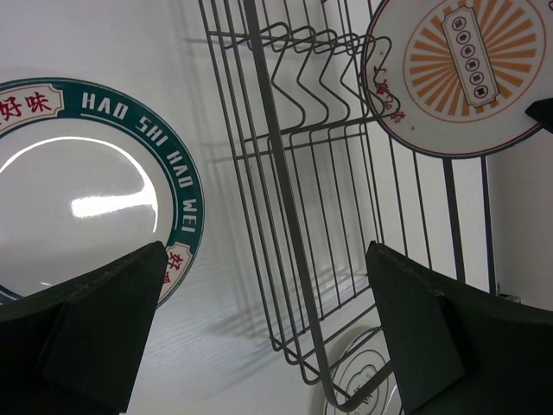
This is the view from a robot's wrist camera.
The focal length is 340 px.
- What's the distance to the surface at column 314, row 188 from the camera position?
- Around 39.6 cm.
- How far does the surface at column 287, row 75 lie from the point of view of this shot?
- Around 37.2 cm.
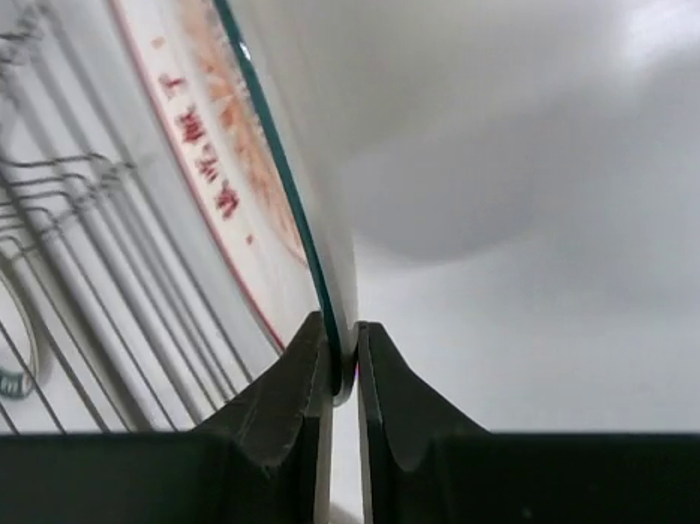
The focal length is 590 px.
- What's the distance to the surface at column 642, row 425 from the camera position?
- Around 27.2 cm.
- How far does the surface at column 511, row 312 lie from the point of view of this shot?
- Around 28.8 cm.
